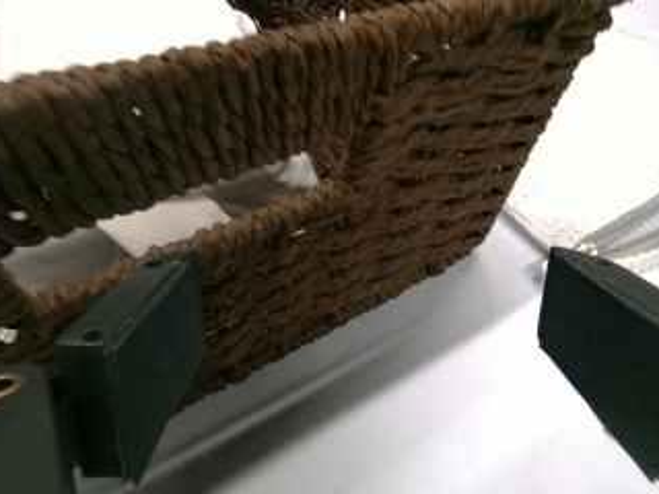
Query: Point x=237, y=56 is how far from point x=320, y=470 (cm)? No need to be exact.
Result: 12 cm.
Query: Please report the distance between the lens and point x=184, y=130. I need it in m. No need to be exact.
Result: 0.09 m.
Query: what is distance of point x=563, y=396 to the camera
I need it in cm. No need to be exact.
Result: 16 cm.
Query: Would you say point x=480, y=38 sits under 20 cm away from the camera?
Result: Yes.
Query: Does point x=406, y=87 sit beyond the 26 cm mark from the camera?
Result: No.
